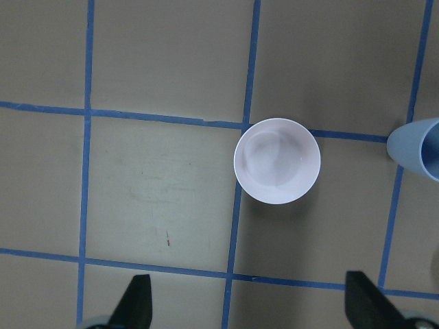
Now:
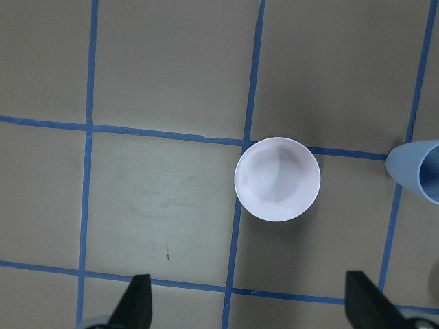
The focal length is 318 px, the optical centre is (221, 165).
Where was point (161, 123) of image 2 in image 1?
[160, 107]
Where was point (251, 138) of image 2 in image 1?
[250, 121]
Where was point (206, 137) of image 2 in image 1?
[205, 120]
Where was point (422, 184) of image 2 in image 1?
[425, 163]
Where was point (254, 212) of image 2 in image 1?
[254, 195]
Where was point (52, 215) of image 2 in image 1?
[51, 201]
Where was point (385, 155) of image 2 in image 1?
[385, 137]
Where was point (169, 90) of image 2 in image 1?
[168, 73]
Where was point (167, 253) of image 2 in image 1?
[168, 239]
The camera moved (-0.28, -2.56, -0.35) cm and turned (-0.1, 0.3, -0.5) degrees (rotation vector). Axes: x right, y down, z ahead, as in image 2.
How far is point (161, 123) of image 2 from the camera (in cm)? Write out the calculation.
In image 1: (160, 107)
Lens distortion: small
Corrected for the turn = (160, 107) rotated by (0.1, -0.3, 0.5) degrees = (159, 106)
Parallax in y = 106 - 123 = -17 px
Pixels from centre = 106 - 165 = -59 px
Depth = (focal length * move down - pixels from centre * move ahead) / parallax = (318 * (-2.56) - (-59) * (-0.35)) / (-17) = (-814.08 - 20.65) / (-17) = -834.73 / (-17) = 49.1 cm
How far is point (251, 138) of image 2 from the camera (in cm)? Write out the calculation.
In image 1: (250, 121)
Lens distortion: small
Corrected for the turn = (250, 121) rotated by (0.1, -0.3, 0.5) degrees = (249, 121)
Parallax in y = 121 - 138 = -17 px
Pixels from centre = 121 - 165 = -44 px
Depth = (focal length * move down - pixels from centre * move ahead) / parallax = (318 * (-2.56) - (-44) * (-0.35)) / (-17) = (-814.08 - 15.4) / (-17) = -829.48 / (-17) = 48.8 cm
